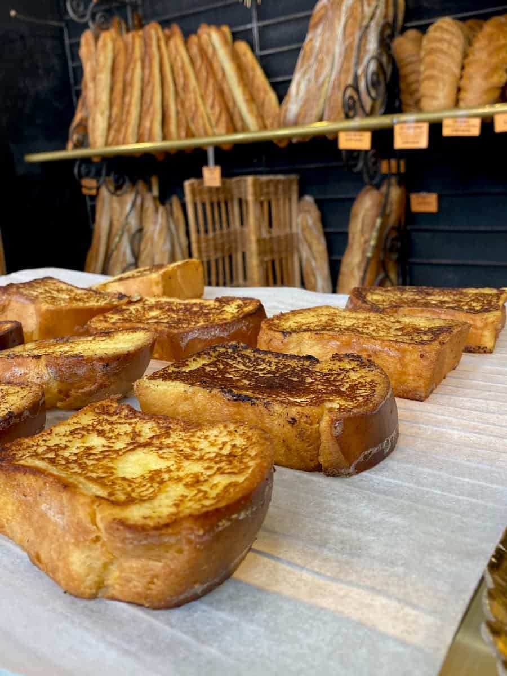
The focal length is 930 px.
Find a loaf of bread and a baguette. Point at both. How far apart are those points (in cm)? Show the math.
Loaf of bread: at (132, 87), depth ≈ 421.1 cm
Baguette: at (151, 88), depth ≈ 417.7 cm
Offset in the image plane ≈ 9.1 cm
Depth offset = 421.1 − 417.7 = 3.4 cm
Total distance = √(offset in the image plane² + depth offset²) = √(9.1² + 3.4²) = 9.7 cm
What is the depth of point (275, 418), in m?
2.274
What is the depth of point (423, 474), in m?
2.258
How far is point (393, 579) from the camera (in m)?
2.061
